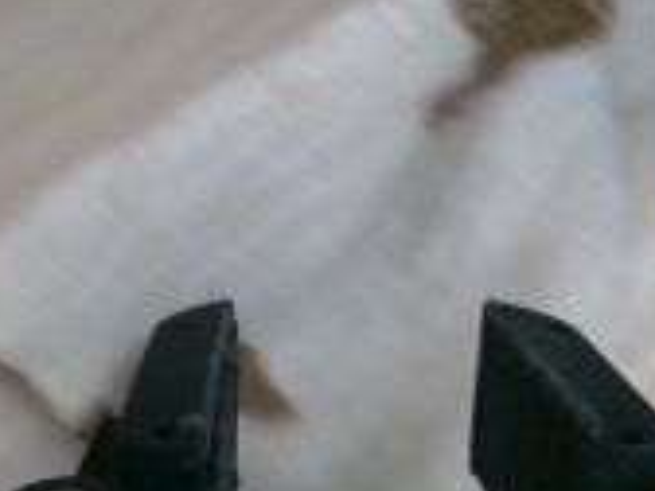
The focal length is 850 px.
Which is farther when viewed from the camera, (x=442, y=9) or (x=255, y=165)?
(x=442, y=9)

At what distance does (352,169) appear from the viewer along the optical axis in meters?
0.209

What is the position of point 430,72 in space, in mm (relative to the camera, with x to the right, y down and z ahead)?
(27, -45, 230)

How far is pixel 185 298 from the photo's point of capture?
18.3cm

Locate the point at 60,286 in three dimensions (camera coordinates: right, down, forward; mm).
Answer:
(-58, 9, 181)

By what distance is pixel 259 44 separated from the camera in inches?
9.04

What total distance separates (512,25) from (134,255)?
126 mm

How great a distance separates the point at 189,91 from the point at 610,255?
11.1cm

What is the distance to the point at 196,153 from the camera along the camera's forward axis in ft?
0.677

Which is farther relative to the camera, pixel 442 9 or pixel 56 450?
pixel 442 9

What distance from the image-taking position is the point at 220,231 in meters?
0.194

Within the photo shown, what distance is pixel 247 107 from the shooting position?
21.6cm

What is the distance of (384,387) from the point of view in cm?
17.6

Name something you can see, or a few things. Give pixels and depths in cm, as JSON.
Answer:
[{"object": "cloth", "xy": [395, 243], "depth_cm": 19.8}]

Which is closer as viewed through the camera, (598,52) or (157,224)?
(157,224)

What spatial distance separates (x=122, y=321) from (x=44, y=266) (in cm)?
2.3

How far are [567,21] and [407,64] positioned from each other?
5.1 centimetres

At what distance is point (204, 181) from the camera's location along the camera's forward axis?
20.2 centimetres
